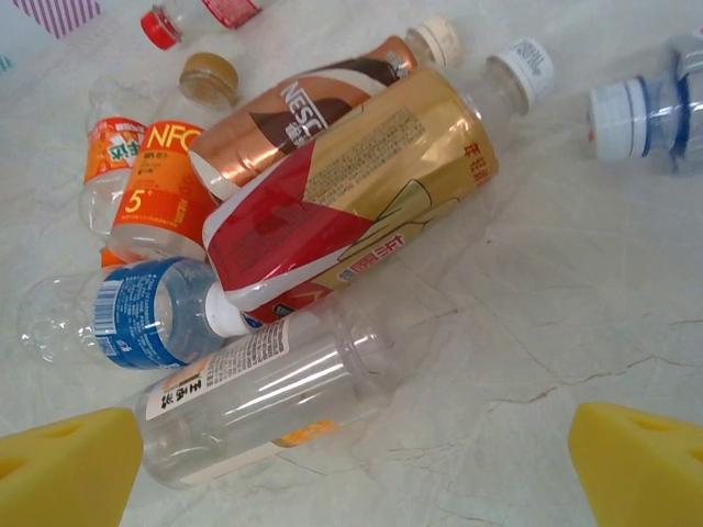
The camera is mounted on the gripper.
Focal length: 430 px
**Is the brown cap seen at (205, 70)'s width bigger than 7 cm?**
nope

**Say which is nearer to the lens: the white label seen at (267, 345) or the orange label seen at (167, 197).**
the white label

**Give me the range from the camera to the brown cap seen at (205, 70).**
12.1 in

